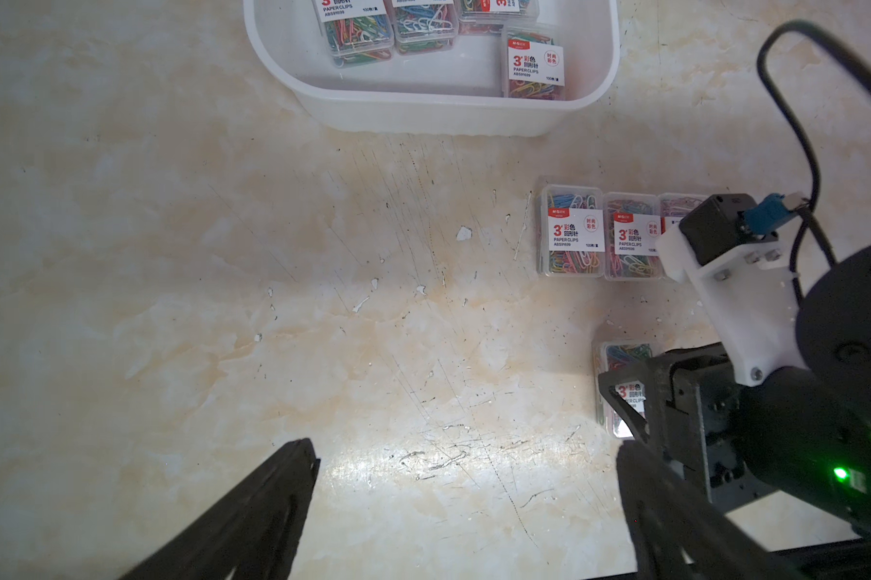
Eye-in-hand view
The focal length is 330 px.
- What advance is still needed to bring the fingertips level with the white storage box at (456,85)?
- ~24.8 centimeters
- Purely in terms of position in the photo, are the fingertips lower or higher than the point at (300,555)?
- higher
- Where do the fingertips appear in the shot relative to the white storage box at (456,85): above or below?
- below
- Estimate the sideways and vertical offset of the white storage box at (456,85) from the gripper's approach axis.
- left by 0.1 centimeters and up by 10.0 centimeters
